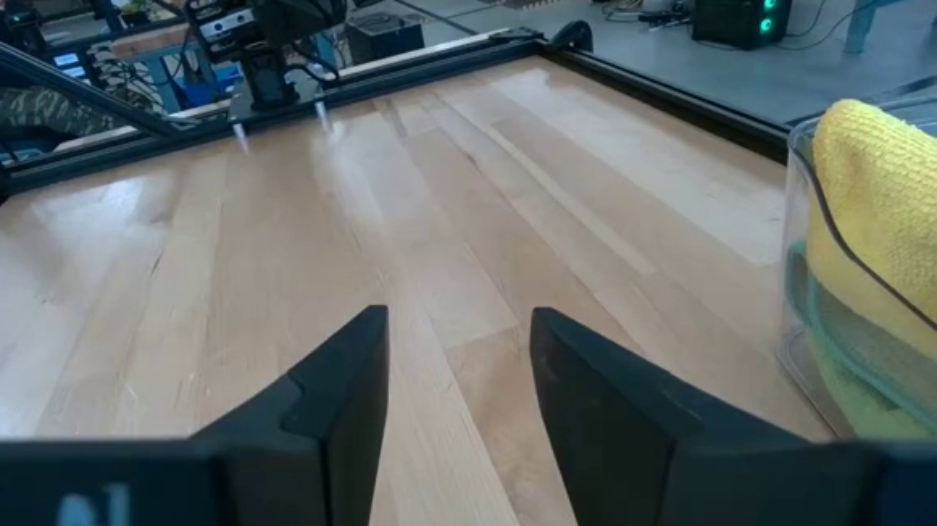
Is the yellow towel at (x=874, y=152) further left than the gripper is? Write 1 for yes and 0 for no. 0
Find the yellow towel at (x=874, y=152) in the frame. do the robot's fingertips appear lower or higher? lower
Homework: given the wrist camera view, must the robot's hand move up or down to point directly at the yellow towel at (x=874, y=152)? up
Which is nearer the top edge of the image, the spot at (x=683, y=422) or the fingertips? the fingertips
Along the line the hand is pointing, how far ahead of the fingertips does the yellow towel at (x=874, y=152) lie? 6.3 cm
